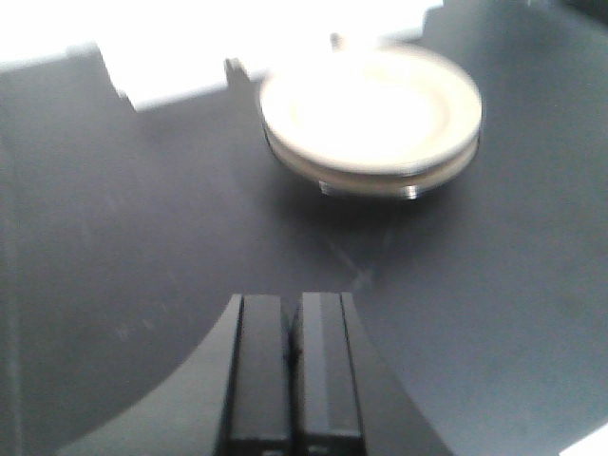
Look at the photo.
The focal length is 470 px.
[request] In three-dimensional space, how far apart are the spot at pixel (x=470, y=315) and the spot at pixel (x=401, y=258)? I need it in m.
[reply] 0.076 metres
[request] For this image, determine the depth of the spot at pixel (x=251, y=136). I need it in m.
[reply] 0.576 metres
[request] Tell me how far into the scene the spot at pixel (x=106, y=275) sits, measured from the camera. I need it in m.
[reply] 0.431 metres
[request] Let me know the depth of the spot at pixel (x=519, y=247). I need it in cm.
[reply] 42.9 centimetres
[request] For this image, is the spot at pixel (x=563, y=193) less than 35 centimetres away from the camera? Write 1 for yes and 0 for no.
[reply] 0
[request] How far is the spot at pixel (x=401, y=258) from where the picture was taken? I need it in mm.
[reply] 426 millimetres
